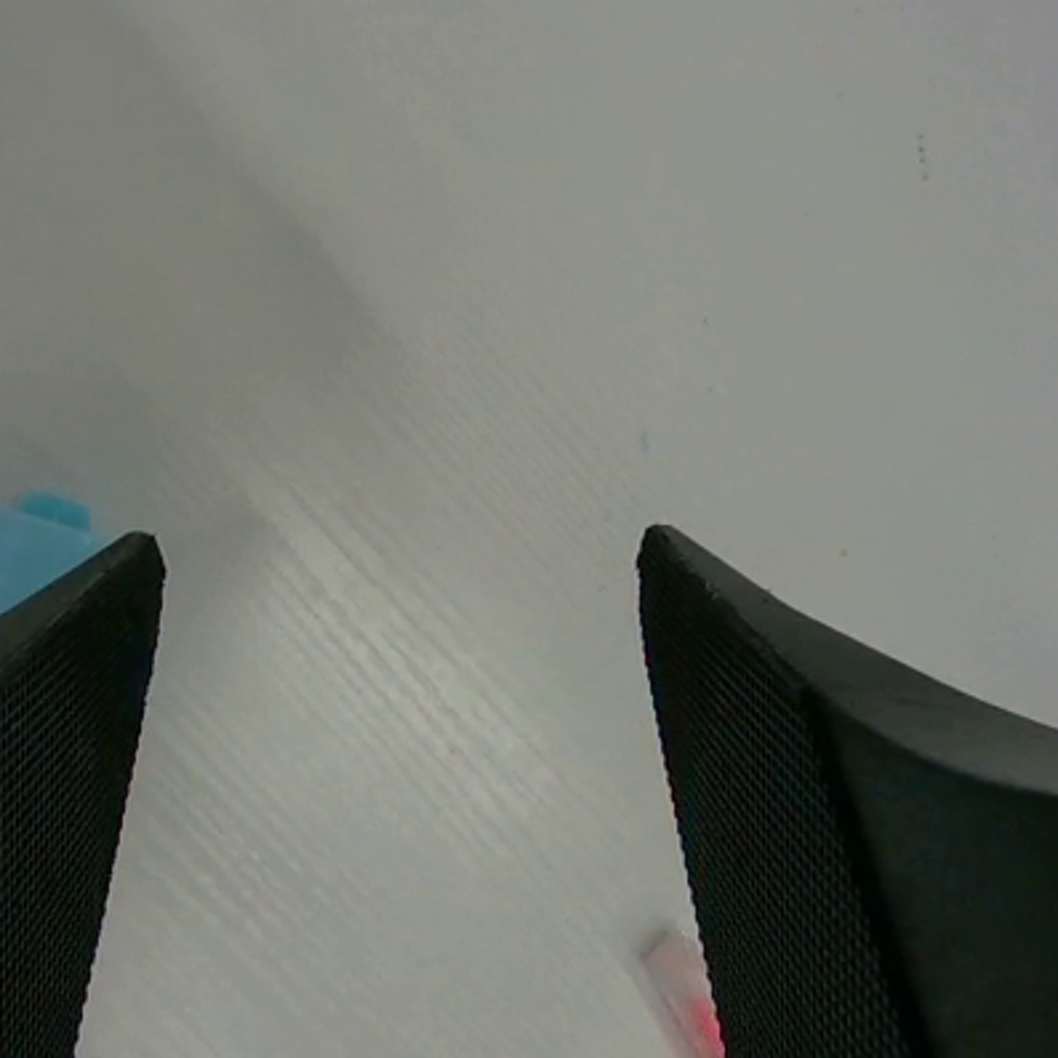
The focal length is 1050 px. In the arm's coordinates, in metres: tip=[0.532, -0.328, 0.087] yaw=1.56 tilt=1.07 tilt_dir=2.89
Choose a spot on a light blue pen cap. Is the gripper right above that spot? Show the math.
Light blue pen cap: at (35, 539)
Spot straight below the gripper: (258, 558)
Gap right in the image: about -0.044 m
Gap up in the image: about 0.003 m
Image right, in the arm's axes = (cos(yaw), sin(yaw)) = (cos(1.56), sin(1.56)) = (0.011, 1.000)
Image up, in the arm's axes = (-sin(yaw), cos(yaw)) = (-1.000, 0.011)
Move = gap right * image right + gap up * image up = -0.044 * (0.011, 1.000) + 0.003 * (-1.000, 0.011) = (-0.003, -0.044) m
Target = tip + move = (0.532, -0.328) + (-0.003, -0.044) = (0.529, -0.372) m
Length of the move = sqrt((-0.003)^2 + (-0.044)^2) = 0.044 m
Lined up (within 0.02 m)? 0.044 >= 0.02, so no
